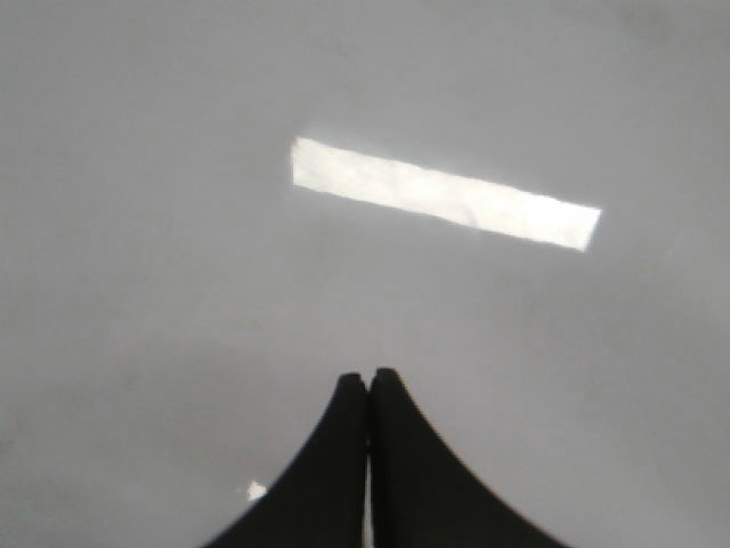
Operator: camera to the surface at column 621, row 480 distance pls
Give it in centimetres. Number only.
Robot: 19.1
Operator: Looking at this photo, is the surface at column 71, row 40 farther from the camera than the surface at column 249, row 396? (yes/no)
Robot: Yes
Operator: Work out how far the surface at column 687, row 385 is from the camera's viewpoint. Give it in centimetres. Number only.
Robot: 20.2
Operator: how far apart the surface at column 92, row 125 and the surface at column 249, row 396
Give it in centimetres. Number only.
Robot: 12.4
